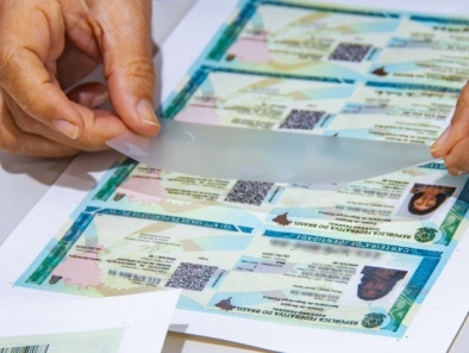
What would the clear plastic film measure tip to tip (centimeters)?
16.5 cm
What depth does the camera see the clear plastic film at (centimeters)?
74.7 cm
